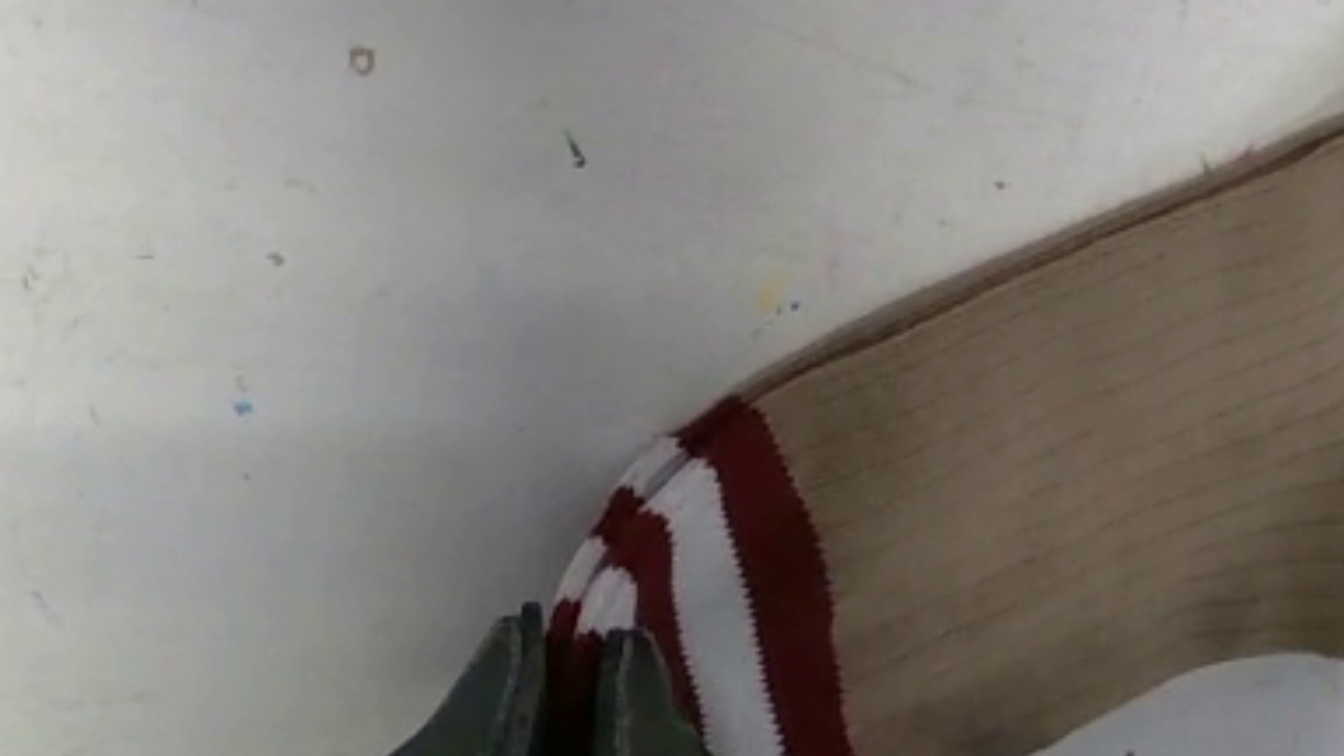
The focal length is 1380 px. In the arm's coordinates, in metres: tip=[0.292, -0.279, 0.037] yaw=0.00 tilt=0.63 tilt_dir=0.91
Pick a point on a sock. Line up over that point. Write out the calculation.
Sock: at (1230, 421)
Where the gripper would land: (504, 553)
Gap right in the image ≈ 0.114 m
Gap up in the image ≈ 0.004 m
Image right, in the arm's axes = (cos(yaw), sin(yaw)) = (cos(0.00), sin(0.00)) = (1.000, 0.000)
Image up, in the arm's axes = (-sin(yaw), cos(yaw)) = (0.000, 1.000)
Move = gap right · image right + gap up · image up = 0.114 · (1.000, 0.000) + 0.004 · (0.000, 1.000) = (0.114, 0.004) m
New position = tip + move = (0.292, -0.279) + (0.114, 0.004) = (0.406, -0.275) m
Distance to move = √(0.114² + 0.004²) = 0.114 m
Lined up before the move (within 0.02 m)? 0.114 ≥ 0.02, so no
